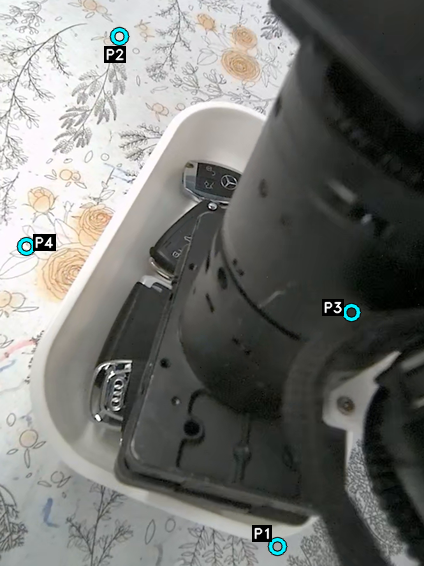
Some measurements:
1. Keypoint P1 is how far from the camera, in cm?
28.6 centimetres
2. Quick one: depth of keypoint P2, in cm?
35.8 centimetres
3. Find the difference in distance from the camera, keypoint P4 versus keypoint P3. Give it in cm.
18.3 centimetres
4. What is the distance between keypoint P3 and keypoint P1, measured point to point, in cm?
24.4 centimetres
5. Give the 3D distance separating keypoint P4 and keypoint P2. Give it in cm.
21.3 centimetres
